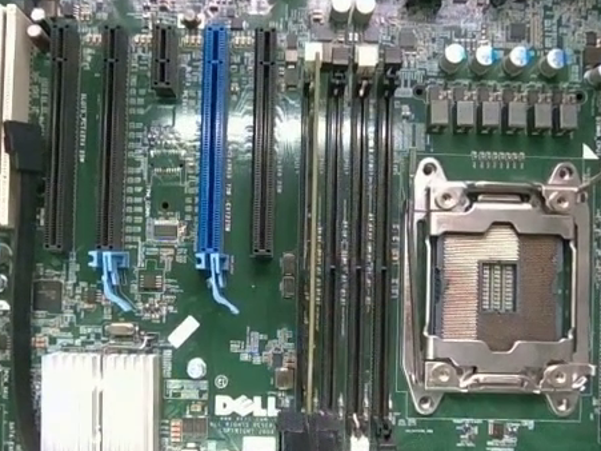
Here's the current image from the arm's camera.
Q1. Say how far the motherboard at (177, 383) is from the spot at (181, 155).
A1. Straight line: 92 millimeters.

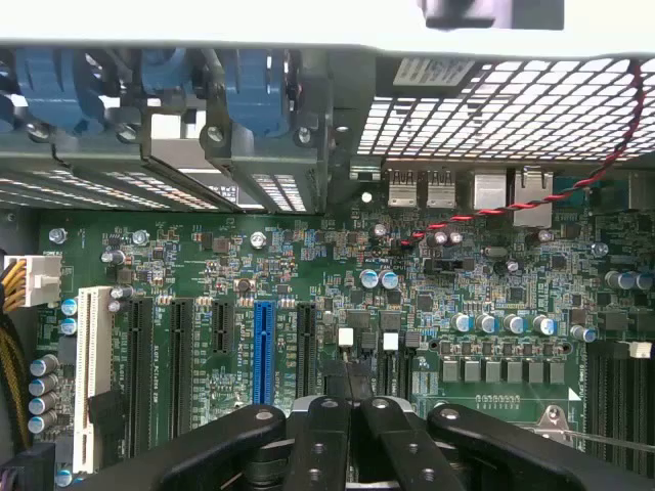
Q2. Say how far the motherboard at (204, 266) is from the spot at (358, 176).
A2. Straight line: 88 millimeters.

